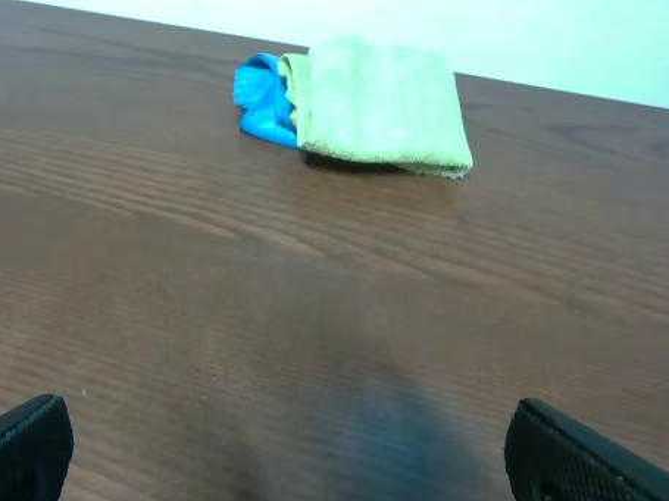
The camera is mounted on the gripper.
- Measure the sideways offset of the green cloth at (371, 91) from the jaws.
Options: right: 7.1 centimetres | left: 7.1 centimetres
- right: 7.1 centimetres
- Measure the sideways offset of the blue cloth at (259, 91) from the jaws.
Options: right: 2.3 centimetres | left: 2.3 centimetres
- left: 2.3 centimetres
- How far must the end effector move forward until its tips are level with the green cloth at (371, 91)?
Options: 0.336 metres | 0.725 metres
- 0.336 metres
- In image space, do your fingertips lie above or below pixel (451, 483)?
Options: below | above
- above
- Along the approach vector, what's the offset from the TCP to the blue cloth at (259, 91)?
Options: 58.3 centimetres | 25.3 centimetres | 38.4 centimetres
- 38.4 centimetres
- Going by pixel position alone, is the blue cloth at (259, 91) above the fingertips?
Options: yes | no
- yes
